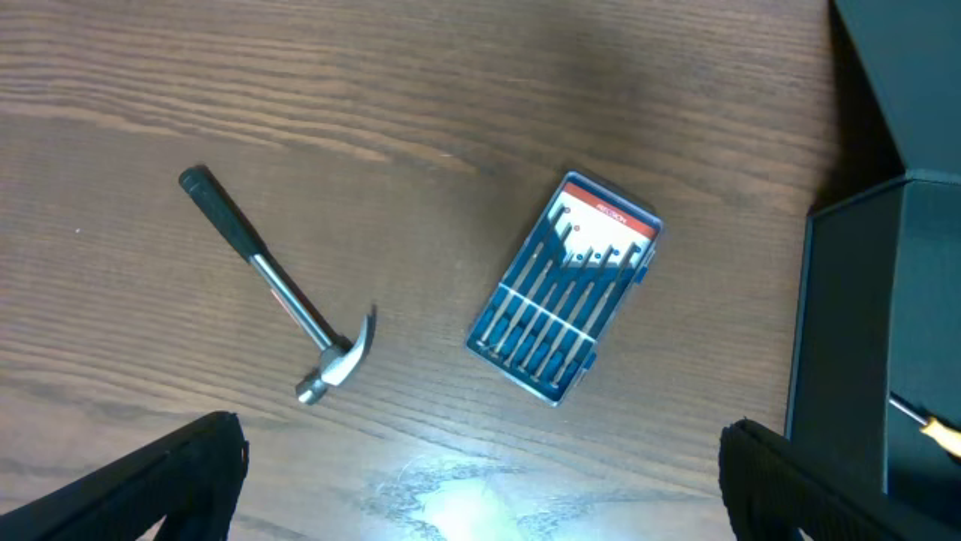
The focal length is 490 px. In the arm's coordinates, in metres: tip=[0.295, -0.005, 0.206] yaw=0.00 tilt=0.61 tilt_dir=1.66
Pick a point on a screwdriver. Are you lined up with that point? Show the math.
Screwdriver: pixel (936, 430)
Where the gripper would land if it went straight down: (501, 377)
Gap right in the image ~ 0.246 m
Gap up in the image ~ -0.026 m
Image right, in the arm's axes = (cos(yaw), sin(yaw)) = (cos(0.00), sin(0.00)) = (1.000, 0.000)
Image up, in the arm's axes = (-sin(yaw), cos(yaw)) = (0.000, 1.000)
Move = gap right * image right + gap up * image up = 0.246 * (1.000, 0.000) + (-0.026) * (0.000, 1.000) = (0.246, -0.026) m
New position = tip + move = (0.295, -0.005) + (0.246, -0.026) = (0.541, -0.031) m
Length of the move = sqrt(0.246**2 + (-0.026)**2) = 0.247 m
Lined up (within 0.02 m)? 0.247 >= 0.02, so no
